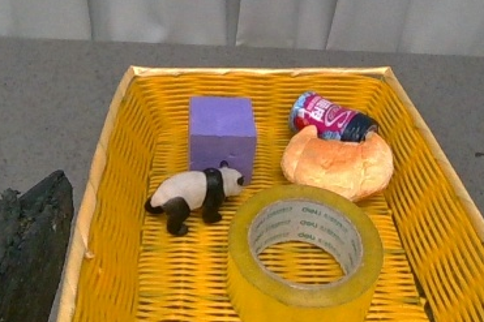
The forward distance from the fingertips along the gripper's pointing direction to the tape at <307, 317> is 14 centimeters.
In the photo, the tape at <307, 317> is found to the right of the gripper.
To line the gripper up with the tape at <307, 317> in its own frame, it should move 4 centimeters right and 23 centimeters down.
